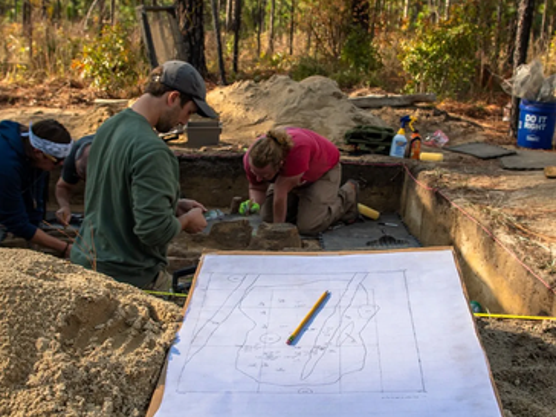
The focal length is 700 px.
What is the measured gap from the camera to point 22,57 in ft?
50.1

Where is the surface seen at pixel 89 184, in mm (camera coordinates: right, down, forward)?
(-926, -120, 3429)

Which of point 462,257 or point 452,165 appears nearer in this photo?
point 462,257

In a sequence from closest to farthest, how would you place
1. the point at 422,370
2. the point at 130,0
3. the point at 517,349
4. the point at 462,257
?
the point at 422,370, the point at 517,349, the point at 462,257, the point at 130,0

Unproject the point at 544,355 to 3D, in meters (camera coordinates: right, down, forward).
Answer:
(1.01, 0.56, 2.65)

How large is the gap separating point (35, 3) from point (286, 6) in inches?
571

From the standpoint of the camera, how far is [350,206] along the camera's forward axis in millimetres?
7625

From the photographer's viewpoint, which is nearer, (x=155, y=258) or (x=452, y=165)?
(x=155, y=258)

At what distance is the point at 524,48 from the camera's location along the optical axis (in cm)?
1175

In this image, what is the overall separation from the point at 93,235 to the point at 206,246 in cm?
324

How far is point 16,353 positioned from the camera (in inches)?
71.3

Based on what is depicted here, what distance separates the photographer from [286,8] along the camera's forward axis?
41.1 meters

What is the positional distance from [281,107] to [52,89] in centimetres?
547

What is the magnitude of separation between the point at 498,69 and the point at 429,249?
13.0 m

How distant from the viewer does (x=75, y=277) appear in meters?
2.21

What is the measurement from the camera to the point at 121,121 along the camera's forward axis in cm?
327

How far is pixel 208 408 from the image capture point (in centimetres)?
180

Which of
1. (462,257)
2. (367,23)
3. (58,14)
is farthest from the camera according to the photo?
(58,14)

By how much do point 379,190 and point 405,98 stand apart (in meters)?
3.59

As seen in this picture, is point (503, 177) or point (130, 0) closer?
point (503, 177)

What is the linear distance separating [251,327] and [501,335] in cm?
119

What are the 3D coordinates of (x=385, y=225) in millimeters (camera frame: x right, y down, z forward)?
(1215, 190, 7894)

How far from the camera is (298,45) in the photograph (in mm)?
20170
